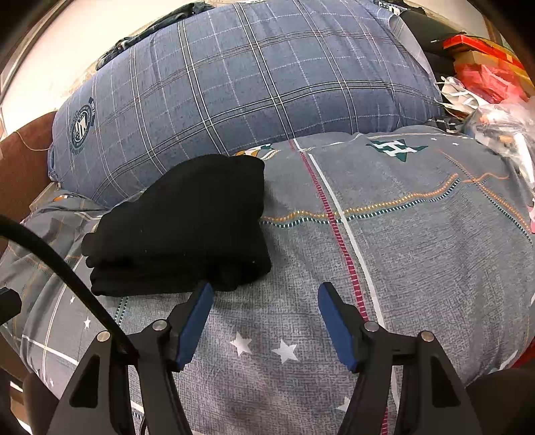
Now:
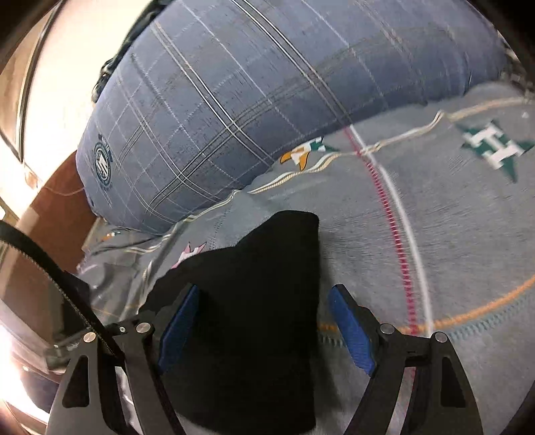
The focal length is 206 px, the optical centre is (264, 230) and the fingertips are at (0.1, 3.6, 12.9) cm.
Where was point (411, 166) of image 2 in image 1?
[332, 155]
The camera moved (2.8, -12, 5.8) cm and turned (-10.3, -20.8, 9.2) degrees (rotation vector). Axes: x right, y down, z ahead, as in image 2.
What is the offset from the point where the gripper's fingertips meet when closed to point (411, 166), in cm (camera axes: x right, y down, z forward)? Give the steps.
Same point in image 1: (332, 155)
Lens distortion: significant, but it mostly cancels in the depth
Corrected for the turn = (332, 155) rotated by (10.3, 20.8, -9.2) degrees = (423, 65)
Disparity in y = 65 - 166 = -101 px
Pixels from centre = 65 - 230 = -165 px
Depth = (focal length * move down - pixels from centre * move ahead) / disparity = (206 * (-12) - (-165) * 5.8) / (-101) = (-2472 - (-957)) / (-101) = -1515 / (-101) = 15.0 cm
Right of the camera: about 13.8 cm
Down from the camera: about -6.0 cm
Offset = (right, down, depth) - fingertips = (13.8, -6.0, 15.0) - (0.1, 3.6, 12.9) = (13.7, -9.6, 2.1) cm
Between the fingers? no
